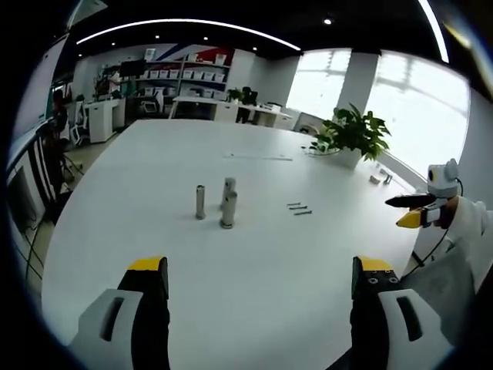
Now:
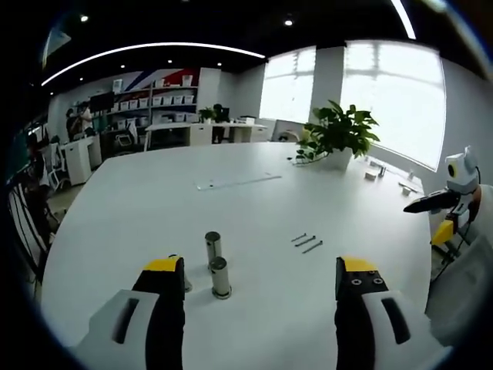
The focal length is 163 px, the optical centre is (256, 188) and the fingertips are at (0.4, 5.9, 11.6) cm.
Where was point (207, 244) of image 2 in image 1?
[225, 185]
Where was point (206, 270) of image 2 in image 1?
[218, 208]
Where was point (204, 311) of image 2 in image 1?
[210, 236]
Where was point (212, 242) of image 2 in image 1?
[230, 183]
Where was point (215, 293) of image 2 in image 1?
[221, 223]
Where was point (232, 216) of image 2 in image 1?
[244, 179]
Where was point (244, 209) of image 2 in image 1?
[255, 176]
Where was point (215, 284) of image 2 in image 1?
[223, 217]
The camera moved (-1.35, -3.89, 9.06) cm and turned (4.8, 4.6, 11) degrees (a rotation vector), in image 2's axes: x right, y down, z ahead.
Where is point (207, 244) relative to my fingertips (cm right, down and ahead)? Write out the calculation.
Match in image 1: (225, 185)
Lens distortion: too large to triangulate
Estimated depth ≈ 18.6 cm
Right of the camera ≈ -6.1 cm
Down from the camera ≈ 6.9 cm
Offset = (right, down, depth) − fingertips = (-6.1, 6.9, 18.6) − (0.4, 5.9, 11.6) = (-6.5, 1.0, 7.0) cm
Would closing now pinch that exact spot? no
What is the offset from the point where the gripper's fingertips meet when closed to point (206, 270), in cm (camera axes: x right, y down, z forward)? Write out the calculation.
Match in image 1: (218, 208)
Lens distortion: too large to triangulate
Estimated depth ≈ 20.8 cm
Right of the camera ≈ -7.4 cm
Down from the camera ≈ 12.0 cm
Offset = (right, down, depth) − fingertips = (-7.4, 12.0, 20.8) − (0.4, 5.9, 11.6) = (-7.8, 6.1, 9.2) cm
Would closing now pinch that exact spot? no
